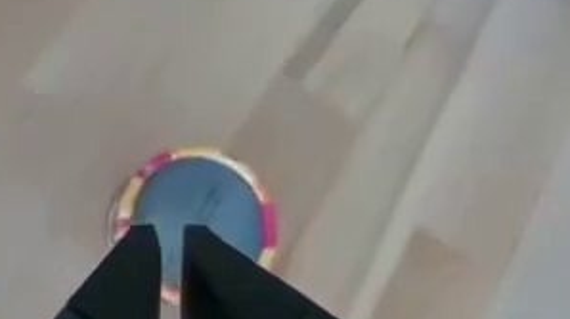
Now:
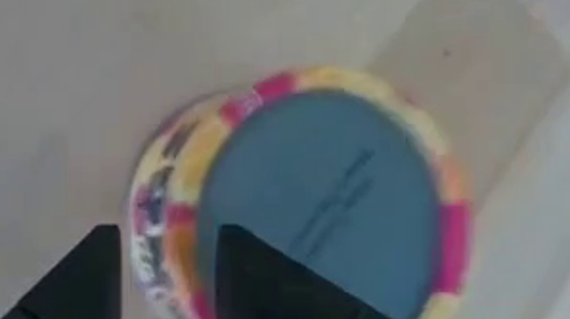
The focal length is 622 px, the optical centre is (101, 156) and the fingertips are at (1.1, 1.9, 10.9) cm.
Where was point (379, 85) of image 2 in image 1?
[217, 150]
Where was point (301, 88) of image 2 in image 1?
[174, 157]
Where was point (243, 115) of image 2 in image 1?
[147, 175]
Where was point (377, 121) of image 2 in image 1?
[219, 168]
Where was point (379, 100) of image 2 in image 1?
[217, 158]
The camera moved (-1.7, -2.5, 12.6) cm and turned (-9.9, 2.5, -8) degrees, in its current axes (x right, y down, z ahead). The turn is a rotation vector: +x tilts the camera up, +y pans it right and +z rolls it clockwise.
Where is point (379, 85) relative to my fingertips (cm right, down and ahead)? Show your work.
In image 1: (217, 150)
Lens distortion: small
Without the rotation = (217, 150) rotated by (9.9, -2.5, 8) degrees = (198, 57)
Disparity in x = 198 − 379 = -181 px
Pixels from centre = 198 − 101 = 97 px
Depth = (focal length × move right − pixels from centre × move ahead) ÷ disparity = (622 × (-1.7) − 97 × 12.6) ÷ (-181) = (-1057.4 − 1222.2) ÷ (-181) = -2279.6 ÷ (-181) = 12.6 cm
Right of the camera = (x − centre x) × depth ÷ focal length = (379 − 101) × 12.6 ÷ 622 = 5.6 cm
Down from the camera = (y − centre y) × depth ÷ focal length = (85 − 156) × 12.6 ÷ 622 = -1.4 cm
Offset = (right, down, depth) − fingertips = (5.6, -1.4, 12.6) − (1.1, 1.9, 10.9) = (4.5, -3.3, 1.7) cm
If I closed now, would that point be between the fingertips? no
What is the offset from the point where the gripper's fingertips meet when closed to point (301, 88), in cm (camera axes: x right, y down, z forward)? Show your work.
In image 1: (174, 157)
Lens distortion: small
Without the rotation = (174, 157) rotated by (9.9, -2.5, 8) degrees = (154, 57)
Disparity in x = 154 − 301 = -147 px
Pixels from centre = 154 − 101 = 53 px
Depth = (focal length × move right − pixels from centre × move ahead) ÷ disparity = (622 × (-1.7) − 53 × 12.6) ÷ (-147) = (-1057.4 − 667.8) ÷ (-147) = -1725.2 ÷ (-147) = 11.7 cm
Right of the camera = (x − centre x) × depth ÷ focal length = (301 − 101) × 11.7 ÷ 622 = 3.8 cm
Down from the camera = (y − centre y) × depth ÷ focal length = (88 − 156) × 11.7 ÷ 622 = -1.3 cm
Offset = (right, down, depth) − fingertips = (3.8, -1.3, 11.7) − (1.1, 1.9, 10.9) = (2.7, -3.2, 0.8) cm
If I closed now, would that point be between the fingertips? no
